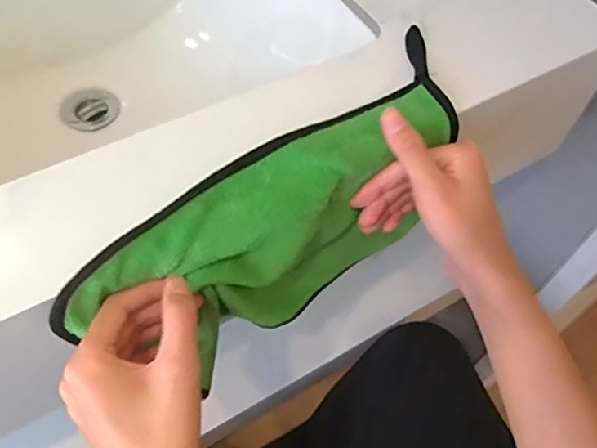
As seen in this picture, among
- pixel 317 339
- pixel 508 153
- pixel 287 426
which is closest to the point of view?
pixel 508 153

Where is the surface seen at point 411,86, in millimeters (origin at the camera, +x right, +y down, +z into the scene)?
(81, -99, 398)

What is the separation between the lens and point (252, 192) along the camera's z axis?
34.5 centimetres

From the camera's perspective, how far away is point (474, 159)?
0.363 metres

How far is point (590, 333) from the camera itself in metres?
1.220

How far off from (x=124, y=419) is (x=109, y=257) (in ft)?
0.288

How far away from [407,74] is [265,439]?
0.833m

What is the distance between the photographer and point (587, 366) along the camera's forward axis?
121.5 cm

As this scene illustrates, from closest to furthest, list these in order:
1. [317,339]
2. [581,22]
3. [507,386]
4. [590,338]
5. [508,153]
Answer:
1. [507,386]
2. [581,22]
3. [508,153]
4. [317,339]
5. [590,338]

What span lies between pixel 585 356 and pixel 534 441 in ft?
3.228

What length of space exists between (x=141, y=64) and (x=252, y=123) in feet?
0.988

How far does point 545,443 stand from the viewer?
364 mm

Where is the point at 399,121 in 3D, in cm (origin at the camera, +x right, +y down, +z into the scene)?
(6.7, -6.8, 36.5)

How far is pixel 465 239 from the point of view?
1.158 feet

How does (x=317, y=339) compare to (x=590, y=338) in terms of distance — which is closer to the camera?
(x=317, y=339)

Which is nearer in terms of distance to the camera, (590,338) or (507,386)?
(507,386)

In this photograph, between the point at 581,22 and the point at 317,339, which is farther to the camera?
the point at 317,339

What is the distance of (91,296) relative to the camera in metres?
0.315

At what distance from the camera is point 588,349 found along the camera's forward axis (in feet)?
3.999

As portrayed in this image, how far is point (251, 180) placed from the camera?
34.6 cm

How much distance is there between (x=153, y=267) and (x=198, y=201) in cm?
4.8

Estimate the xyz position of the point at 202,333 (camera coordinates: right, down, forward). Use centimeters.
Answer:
(-6.7, 7.6, 38.5)

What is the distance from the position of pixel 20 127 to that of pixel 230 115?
314 millimetres
